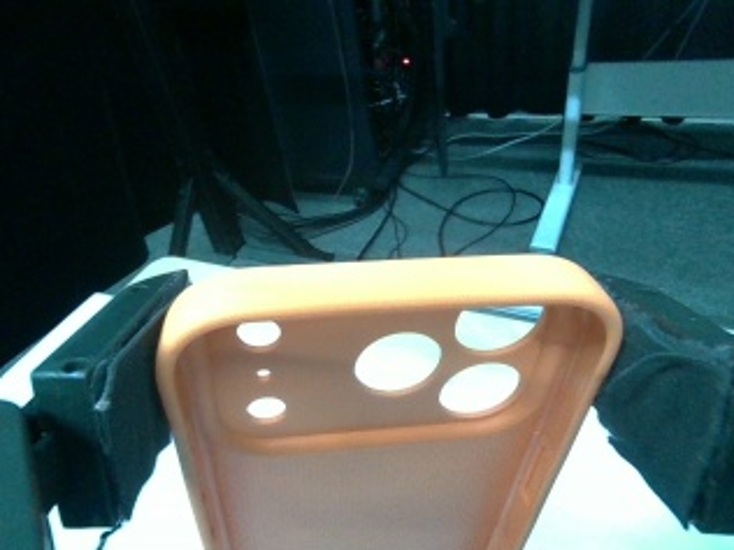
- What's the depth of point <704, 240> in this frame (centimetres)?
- approximately 141.3 centimetres
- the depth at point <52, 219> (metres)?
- approximately 1.142 metres
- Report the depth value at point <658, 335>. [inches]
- approximately 3.0 inches
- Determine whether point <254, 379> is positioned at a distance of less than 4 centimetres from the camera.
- nope
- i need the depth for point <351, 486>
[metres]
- approximately 0.102 metres
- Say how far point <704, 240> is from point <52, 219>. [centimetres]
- approximately 167.1 centimetres
